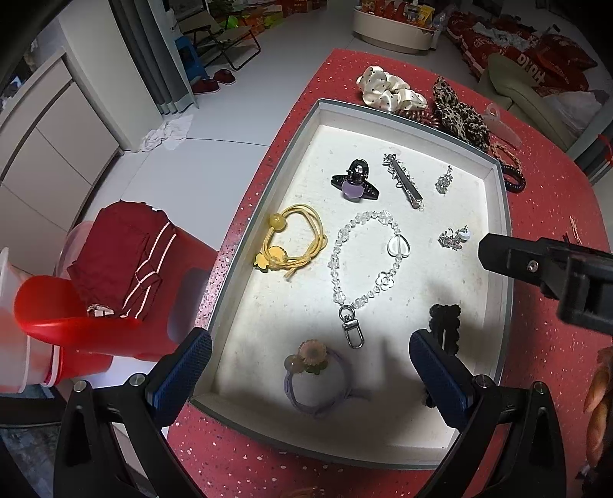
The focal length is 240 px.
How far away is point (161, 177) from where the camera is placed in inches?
35.95

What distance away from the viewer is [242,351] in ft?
0.527

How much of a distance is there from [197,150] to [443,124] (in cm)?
108.5

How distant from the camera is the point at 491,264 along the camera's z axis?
92 millimetres

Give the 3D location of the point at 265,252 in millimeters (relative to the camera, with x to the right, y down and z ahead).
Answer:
(-33, -7, 176)

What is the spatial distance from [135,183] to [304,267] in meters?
1.211

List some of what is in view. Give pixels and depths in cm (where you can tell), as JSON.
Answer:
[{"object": "shallow white tray", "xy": [498, 214], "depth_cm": 17.6}, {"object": "clear bead chain", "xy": [345, 245]}, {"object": "lilac flower hair tie", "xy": [317, 379]}, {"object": "silver barrette", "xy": [404, 179], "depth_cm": 19.6}, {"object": "yellow hair tie", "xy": [295, 241]}, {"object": "purple clip", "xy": [354, 179], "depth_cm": 18.0}]

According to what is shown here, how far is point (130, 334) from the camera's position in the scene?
38.1 centimetres

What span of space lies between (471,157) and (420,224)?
113mm

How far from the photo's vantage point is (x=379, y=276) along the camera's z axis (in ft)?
0.571

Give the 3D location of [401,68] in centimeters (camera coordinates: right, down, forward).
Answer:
(16.9, -35.3, 29.9)

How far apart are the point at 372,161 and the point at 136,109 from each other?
1.390m

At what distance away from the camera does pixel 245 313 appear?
0.169 m

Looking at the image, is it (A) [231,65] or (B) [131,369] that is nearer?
(B) [131,369]

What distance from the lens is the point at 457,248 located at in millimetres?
181

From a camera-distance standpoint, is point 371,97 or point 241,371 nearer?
point 241,371

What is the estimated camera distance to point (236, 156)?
3.059ft

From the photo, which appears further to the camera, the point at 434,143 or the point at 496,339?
the point at 434,143
